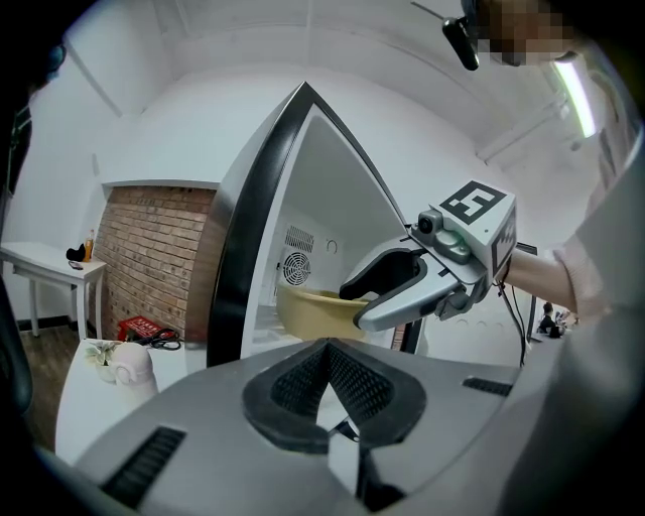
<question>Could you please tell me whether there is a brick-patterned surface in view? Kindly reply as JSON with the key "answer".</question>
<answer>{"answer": "yes"}</answer>
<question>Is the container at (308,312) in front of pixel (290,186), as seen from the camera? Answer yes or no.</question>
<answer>yes</answer>
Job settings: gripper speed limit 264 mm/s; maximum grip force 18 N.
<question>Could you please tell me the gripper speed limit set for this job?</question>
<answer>264 mm/s</answer>
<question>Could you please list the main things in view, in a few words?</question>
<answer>Microwave, bowl, grippers, tables, brick wall, ceiling light, person</answer>
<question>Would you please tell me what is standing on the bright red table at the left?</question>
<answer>The table is white, not red.</answer>
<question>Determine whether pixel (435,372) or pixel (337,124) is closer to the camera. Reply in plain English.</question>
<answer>Pixel (435,372) is nearer.</answer>
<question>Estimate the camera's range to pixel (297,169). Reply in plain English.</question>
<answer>Somewhere near 0.212 meters.</answer>
